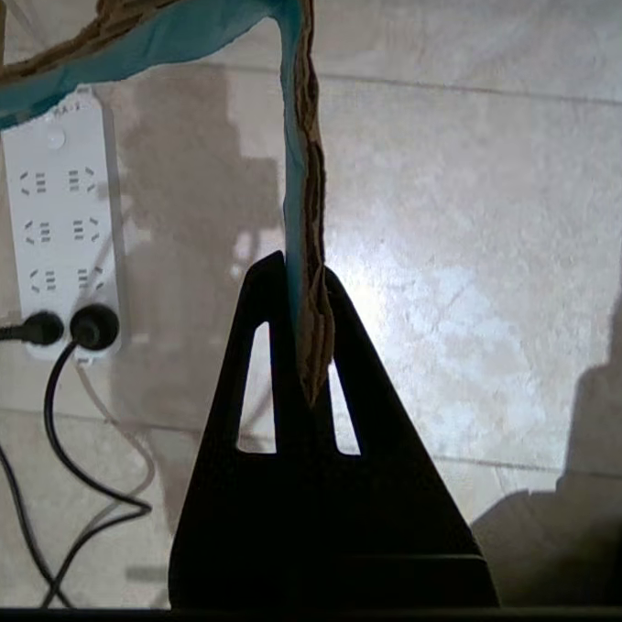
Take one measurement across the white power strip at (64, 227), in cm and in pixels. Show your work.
Physical size ~ 8.8 cm
Edges: (13, 233), (115, 222)
Apparent size = sqrt((115 - 13)**2 + (233 - 222)**2) = 103 px
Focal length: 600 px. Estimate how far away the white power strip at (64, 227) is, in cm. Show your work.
Depth = focal length * physical size / apparent size = 600 * 8.8 / 103 = 51.3 cm
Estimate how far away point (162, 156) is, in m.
0.522
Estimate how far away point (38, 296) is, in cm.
51.1
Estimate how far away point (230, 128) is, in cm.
51.5
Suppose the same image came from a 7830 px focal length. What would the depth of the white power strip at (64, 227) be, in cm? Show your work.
Depth = focal length * physical size / apparent size = 7830 * 8.8 / 103 = 669.0 cm
